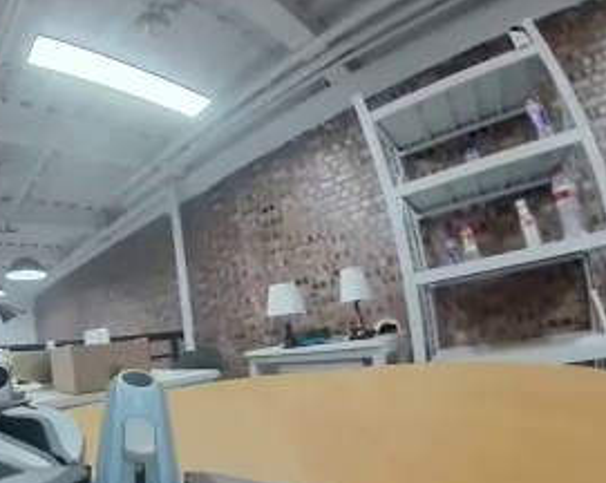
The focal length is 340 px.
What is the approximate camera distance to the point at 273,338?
2.63m

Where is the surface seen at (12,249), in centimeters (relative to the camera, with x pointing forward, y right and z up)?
(376.7, -423.9, 3.5)

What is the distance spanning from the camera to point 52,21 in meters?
1.53

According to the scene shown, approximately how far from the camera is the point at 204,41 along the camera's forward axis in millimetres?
2231

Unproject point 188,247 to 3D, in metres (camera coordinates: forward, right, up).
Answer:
(3.212, -1.089, -0.037)

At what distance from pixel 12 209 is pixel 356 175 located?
128.73 inches

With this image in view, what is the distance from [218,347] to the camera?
2931mm

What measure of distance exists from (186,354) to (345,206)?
1.60 meters

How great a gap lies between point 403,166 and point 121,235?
318.5 cm

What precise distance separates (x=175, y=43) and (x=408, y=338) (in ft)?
7.94

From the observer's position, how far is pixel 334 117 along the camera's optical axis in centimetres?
259.7

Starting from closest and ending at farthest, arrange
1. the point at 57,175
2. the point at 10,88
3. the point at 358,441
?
the point at 358,441 < the point at 10,88 < the point at 57,175

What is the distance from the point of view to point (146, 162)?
2968mm

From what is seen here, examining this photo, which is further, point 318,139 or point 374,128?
point 318,139

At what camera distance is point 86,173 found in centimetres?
313.2

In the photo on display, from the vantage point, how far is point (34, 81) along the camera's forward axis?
1841mm

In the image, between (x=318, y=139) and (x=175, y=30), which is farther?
(x=318, y=139)

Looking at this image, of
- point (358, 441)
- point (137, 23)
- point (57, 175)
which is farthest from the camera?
point (57, 175)

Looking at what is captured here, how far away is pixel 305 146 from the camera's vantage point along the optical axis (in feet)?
8.80

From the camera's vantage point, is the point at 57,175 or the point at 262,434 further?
the point at 57,175

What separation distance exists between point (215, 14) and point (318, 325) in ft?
7.25

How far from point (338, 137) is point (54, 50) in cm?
189.7

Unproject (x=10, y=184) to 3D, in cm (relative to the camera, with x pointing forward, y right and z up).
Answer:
(259.5, -290.0, 74.5)
